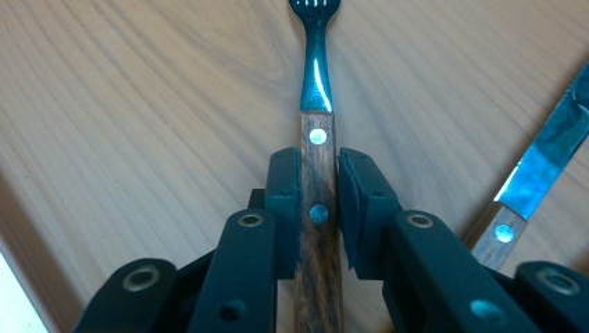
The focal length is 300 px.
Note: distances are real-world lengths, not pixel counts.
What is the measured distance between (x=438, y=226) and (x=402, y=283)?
15 millimetres

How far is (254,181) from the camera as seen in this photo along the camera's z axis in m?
0.118

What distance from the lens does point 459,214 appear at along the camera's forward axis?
0.374ft

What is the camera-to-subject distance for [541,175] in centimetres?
11.1

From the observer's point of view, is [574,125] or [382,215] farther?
[574,125]

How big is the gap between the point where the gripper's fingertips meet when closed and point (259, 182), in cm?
2.3

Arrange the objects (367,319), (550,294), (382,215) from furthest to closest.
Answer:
(367,319), (382,215), (550,294)

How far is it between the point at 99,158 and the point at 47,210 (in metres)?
0.027

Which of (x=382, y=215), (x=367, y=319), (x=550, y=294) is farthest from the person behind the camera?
(x=367, y=319)

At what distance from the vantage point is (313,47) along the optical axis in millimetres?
119

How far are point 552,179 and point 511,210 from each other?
0.067ft

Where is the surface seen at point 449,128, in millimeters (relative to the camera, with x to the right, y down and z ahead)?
(62, -15, 120)

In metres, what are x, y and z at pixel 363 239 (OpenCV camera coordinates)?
(0.017, 0.018, 0.075)

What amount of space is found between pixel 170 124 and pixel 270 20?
0.204 ft

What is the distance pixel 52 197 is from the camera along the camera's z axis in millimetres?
119

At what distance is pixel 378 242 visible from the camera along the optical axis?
0.075 m

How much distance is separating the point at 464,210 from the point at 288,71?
0.089 m

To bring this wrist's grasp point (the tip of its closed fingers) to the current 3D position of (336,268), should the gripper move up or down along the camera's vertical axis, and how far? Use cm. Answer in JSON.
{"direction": "down", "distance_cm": 2.2}

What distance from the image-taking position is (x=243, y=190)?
117 millimetres

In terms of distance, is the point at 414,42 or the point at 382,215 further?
the point at 414,42

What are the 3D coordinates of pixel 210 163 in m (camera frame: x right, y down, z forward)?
(-0.033, -0.001, 0.120)

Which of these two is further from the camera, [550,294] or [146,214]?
[146,214]

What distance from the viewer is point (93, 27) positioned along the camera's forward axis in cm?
13.2

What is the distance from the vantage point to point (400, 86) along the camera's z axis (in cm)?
12.4

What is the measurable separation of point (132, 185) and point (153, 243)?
0.081 ft

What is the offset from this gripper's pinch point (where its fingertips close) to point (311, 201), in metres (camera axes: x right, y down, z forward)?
(-0.003, 0.004, -0.023)

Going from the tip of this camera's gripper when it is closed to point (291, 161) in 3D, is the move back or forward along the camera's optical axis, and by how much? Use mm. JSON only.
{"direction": "back", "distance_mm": 22}
